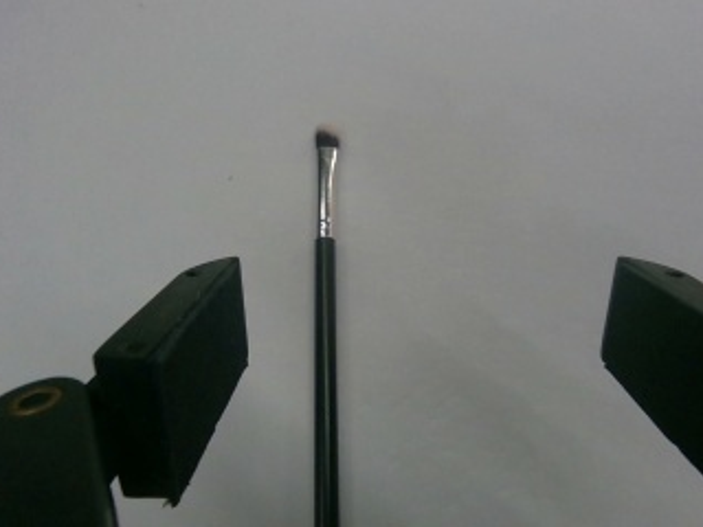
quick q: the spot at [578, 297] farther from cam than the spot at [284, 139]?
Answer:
No
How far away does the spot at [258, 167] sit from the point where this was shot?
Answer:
7.7 inches
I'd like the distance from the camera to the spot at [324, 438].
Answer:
6.0 inches
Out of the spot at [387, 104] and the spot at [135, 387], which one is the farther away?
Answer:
The spot at [387, 104]
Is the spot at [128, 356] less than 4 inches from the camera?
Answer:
Yes
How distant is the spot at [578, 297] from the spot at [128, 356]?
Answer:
5.6 inches
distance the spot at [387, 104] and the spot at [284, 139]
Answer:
1.8 inches
